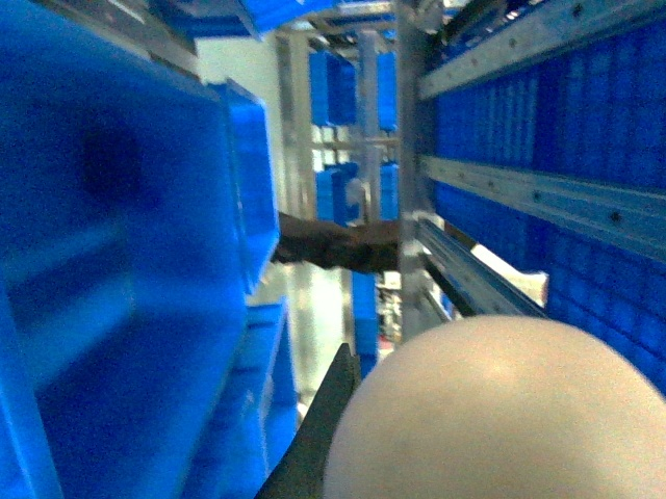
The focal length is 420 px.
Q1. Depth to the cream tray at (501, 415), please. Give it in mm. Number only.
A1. 72

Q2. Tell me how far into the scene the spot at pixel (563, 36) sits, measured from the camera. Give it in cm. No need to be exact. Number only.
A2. 37

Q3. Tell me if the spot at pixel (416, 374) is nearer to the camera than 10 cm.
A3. yes

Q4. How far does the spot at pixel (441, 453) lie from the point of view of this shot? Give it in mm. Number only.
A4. 72

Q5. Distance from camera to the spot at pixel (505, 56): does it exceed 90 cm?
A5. no

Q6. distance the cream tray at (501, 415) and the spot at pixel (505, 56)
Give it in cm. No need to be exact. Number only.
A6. 53

